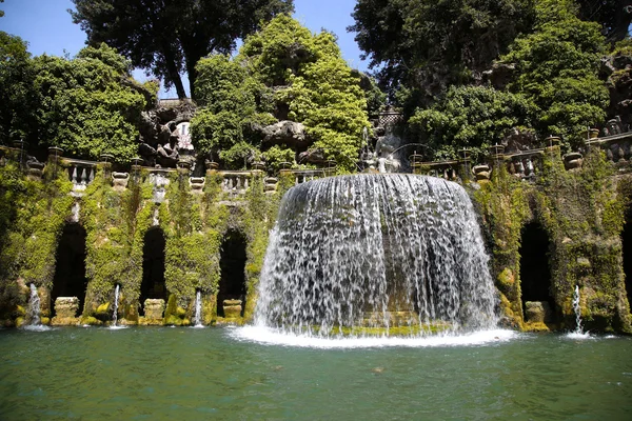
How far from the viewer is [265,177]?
1611cm

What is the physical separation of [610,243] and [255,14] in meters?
27.1

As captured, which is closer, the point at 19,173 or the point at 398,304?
the point at 398,304

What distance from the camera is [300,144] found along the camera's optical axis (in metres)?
24.0

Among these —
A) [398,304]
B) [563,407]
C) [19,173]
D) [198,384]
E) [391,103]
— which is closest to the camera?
[563,407]

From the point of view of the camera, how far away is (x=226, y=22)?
32.2 m

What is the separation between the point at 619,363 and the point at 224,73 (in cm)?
2261

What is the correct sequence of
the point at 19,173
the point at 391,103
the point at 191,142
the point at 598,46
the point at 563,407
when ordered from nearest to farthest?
the point at 563,407 → the point at 19,173 → the point at 598,46 → the point at 191,142 → the point at 391,103

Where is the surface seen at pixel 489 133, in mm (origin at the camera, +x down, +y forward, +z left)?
(-3522, 20844, -7883)

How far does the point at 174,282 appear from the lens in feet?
48.1

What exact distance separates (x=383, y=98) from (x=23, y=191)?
19988mm

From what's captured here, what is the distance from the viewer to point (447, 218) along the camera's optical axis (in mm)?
12266

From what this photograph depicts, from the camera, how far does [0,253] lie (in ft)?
43.5

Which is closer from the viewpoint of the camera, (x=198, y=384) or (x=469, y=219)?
(x=198, y=384)

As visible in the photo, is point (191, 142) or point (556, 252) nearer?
point (556, 252)

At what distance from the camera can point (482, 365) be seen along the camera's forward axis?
24.6ft

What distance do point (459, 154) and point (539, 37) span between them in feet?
21.4

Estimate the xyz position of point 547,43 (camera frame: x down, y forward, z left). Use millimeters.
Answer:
(-7453, 20453, -10322)

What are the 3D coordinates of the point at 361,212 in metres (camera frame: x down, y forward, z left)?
(0.04, 11.84, -1.18)

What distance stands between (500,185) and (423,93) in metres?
12.3

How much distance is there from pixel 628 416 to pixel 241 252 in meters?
16.2

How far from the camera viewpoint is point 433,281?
12.1 m

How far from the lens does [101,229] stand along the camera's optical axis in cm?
1464
